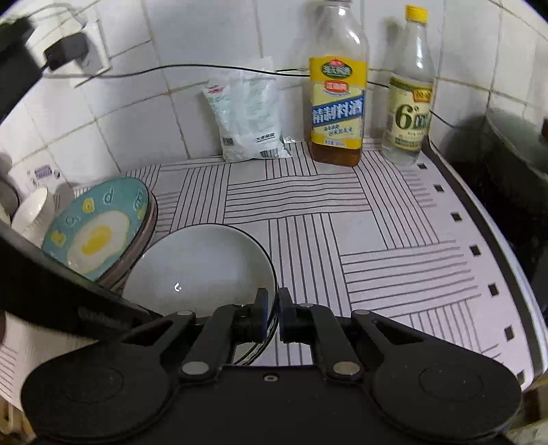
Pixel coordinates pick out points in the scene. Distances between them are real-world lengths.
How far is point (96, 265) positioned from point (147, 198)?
0.358ft

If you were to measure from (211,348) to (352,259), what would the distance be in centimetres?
20.7

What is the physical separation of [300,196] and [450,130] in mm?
359

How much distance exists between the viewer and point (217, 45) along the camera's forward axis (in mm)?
271

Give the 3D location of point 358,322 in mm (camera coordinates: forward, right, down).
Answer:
(78, 31, 31)

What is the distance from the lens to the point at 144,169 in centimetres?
39.6

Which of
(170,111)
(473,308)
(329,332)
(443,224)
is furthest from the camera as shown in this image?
(170,111)

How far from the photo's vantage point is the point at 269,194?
31.6 centimetres

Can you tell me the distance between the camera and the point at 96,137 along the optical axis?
34.6 cm

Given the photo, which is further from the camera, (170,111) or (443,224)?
(170,111)

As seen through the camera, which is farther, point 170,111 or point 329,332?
point 170,111

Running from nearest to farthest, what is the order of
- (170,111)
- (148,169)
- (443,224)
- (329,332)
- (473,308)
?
1. (329,332)
2. (473,308)
3. (443,224)
4. (170,111)
5. (148,169)

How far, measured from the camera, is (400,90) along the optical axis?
0.257m

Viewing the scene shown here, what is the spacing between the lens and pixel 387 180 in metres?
0.317

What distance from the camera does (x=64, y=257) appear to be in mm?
271

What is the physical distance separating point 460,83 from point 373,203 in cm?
31.6

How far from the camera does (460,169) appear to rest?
1.257ft

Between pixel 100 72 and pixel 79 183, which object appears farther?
pixel 79 183

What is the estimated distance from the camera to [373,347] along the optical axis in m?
0.064

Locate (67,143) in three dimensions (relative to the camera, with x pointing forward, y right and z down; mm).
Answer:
(339, -380, -167)

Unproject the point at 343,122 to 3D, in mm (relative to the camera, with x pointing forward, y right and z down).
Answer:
(291, 96, -140)

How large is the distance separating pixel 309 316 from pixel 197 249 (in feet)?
0.386

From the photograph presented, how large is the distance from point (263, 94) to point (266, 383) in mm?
330
